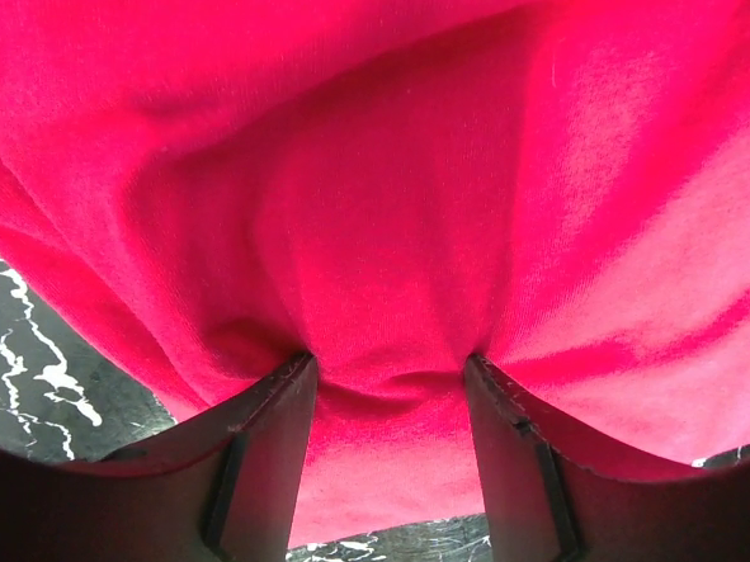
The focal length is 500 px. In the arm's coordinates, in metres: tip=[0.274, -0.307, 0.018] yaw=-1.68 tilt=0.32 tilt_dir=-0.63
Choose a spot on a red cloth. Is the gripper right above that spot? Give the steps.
Red cloth: pixel (394, 185)
Going straight down, the gripper lands at: (387, 368)
Error right in the picture: about 0.001 m
Error up in the picture: about 0.058 m
Picture right, in the arm's axes = (cos(yaw), sin(yaw)) = (cos(-1.68), sin(-1.68)) = (-0.109, -0.994)
Picture up, in the arm's axes = (-sin(yaw), cos(yaw)) = (0.994, -0.109)
Move = error right * picture right + error up * picture up = 0.001 * (-0.109, -0.994) + 0.058 * (0.994, -0.109) = (0.058, -0.007) m
New position = tip + move = (0.274, -0.307) + (0.058, -0.007) = (0.332, -0.314) m
Length of the move = sqrt(0.058^2 + (-0.007)^2) = 0.058 m
Lined up (within 0.02 m)? 0.058 >= 0.02, so no
